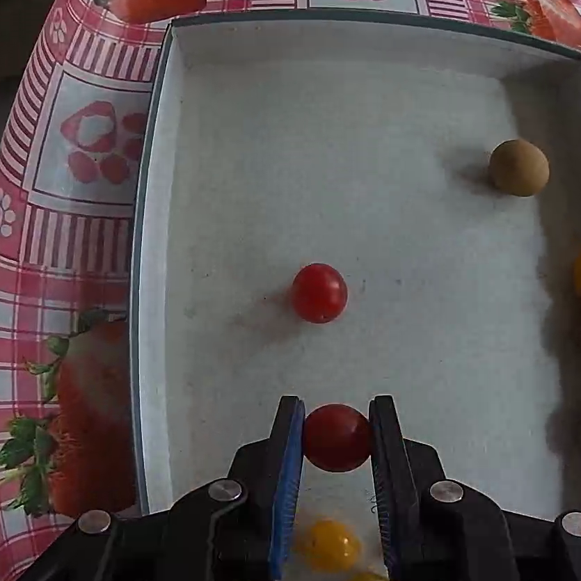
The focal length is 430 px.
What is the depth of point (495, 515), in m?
0.07
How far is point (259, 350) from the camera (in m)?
0.17
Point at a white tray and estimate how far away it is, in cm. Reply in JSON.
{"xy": [339, 138], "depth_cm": 18.4}
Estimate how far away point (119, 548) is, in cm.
6.2
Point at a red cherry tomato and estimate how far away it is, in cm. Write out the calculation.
Location: (319, 292)
Edge pixels: (310, 321), (328, 266)
Apparent size = sqrt((328 - 310)**2 + (321 - 266)**2) = 58 px
Physical size ~ 2.1 cm
Depth = focal length * physical size / apparent size = 430 * 2.1 / 58 = 15.6 cm
